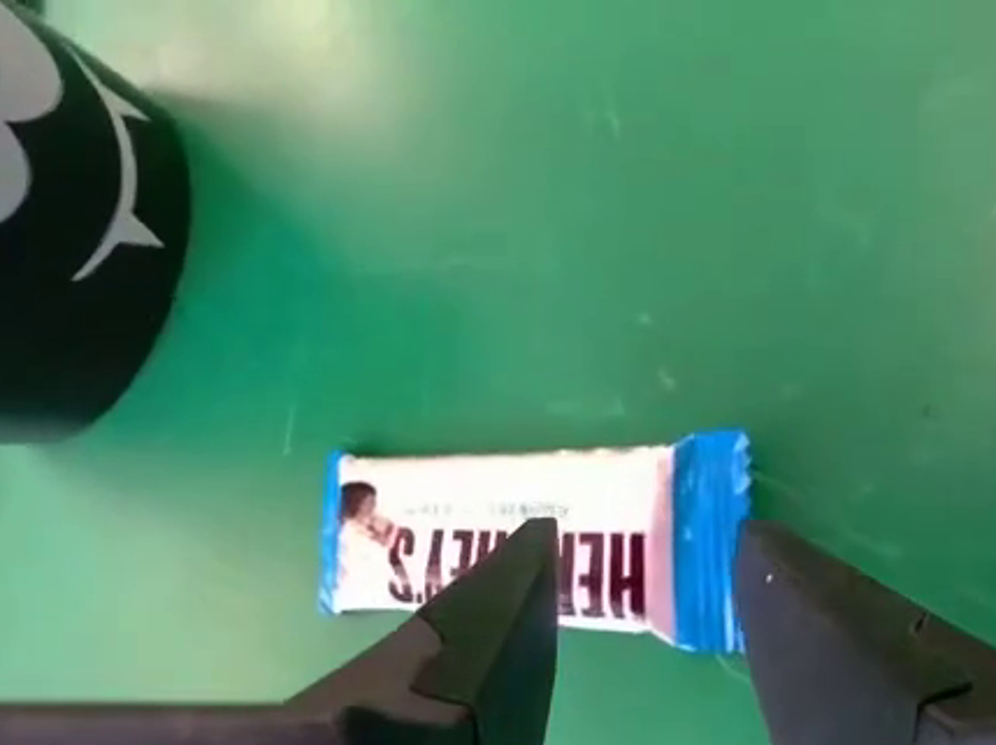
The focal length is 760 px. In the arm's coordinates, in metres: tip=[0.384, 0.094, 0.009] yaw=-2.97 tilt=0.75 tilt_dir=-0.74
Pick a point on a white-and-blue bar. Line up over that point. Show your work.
White-and-blue bar: at (607, 511)
Where the gripper would land: (674, 556)
Offset right in the image ≈ -0.011 m
Offset up in the image ≈ 0.008 m
Image right, in the arm's axes = (cos(yaw), sin(yaw)) = (cos(-2.97), sin(-2.97)) = (-0.985, -0.171)
Image up, in the arm's axes = (-sin(yaw), cos(yaw)) = (0.171, -0.985)
Move = offset right * image right + offset up * image up = -0.011 * (-0.985, -0.171) + 0.008 * (0.171, -0.985) = (0.012, -0.006) m
Target = tip + move = (0.384, 0.094) + (0.012, -0.006) = (0.396, 0.088) m
Length of the move = sqrt(0.012^2 + (-0.006)^2) = 0.013 m
Already lined up (within 0.02 m)? 0.013 < 0.02, so yes
